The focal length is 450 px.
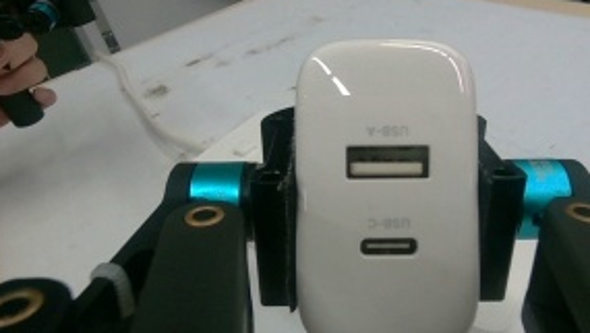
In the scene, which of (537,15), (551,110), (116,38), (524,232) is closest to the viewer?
(524,232)

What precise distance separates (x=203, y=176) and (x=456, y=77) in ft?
0.18

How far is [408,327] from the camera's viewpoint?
8.9 centimetres

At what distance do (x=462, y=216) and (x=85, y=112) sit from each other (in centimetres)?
47.3

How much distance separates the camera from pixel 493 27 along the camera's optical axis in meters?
0.42

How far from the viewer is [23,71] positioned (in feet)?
1.10

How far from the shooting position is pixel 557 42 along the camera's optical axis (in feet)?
1.20

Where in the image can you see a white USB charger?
(386, 195)

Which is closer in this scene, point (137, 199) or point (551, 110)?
point (551, 110)

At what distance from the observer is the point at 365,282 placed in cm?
9.0

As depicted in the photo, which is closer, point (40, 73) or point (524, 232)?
point (524, 232)

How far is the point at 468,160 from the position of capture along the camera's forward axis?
0.285 feet

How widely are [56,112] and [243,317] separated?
51.4 centimetres

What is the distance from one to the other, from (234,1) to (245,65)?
4.620 feet

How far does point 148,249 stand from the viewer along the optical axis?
3.24 inches

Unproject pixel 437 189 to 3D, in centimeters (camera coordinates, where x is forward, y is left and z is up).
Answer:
(8.7, -2.9, -0.5)

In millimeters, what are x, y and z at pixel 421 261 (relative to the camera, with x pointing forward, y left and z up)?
(88, -25, -19)

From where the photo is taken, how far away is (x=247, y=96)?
1.391 feet
